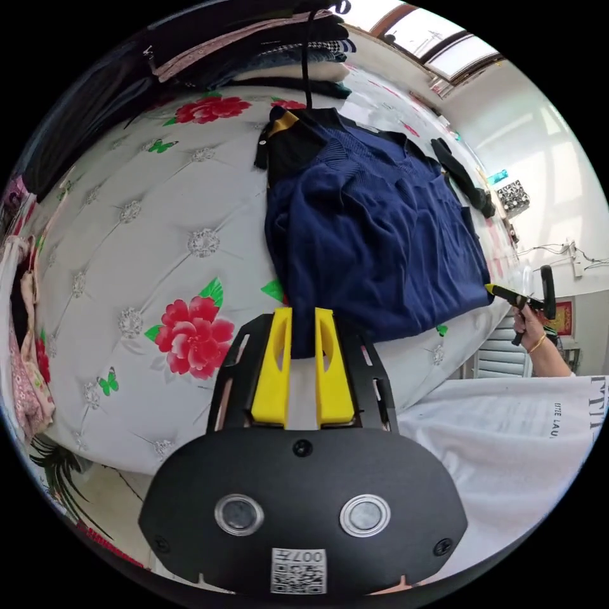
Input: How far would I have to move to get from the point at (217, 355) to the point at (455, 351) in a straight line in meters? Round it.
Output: Approx. 0.47 m.
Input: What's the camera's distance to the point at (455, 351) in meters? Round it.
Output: Approx. 0.32 m.
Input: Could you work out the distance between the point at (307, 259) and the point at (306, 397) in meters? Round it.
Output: Approx. 0.18 m.
